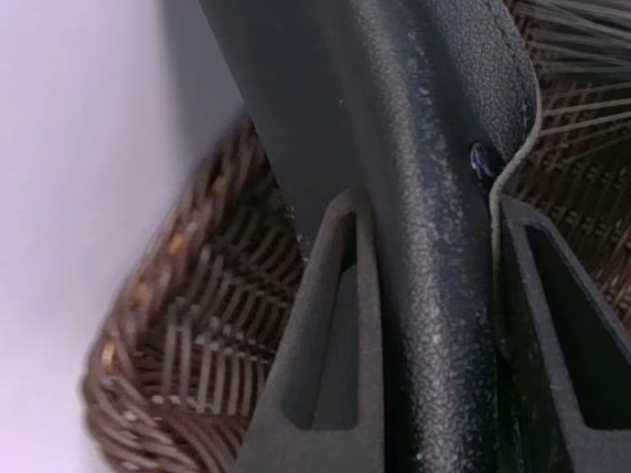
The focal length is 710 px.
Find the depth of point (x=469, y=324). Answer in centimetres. ~9.6 cm
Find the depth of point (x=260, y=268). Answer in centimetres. ~23.8 cm
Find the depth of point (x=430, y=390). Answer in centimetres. ~9.2 cm
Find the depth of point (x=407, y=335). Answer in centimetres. ~9.6 cm
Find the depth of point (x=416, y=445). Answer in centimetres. ~8.9 cm
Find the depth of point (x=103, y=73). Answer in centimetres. ~18.6 cm
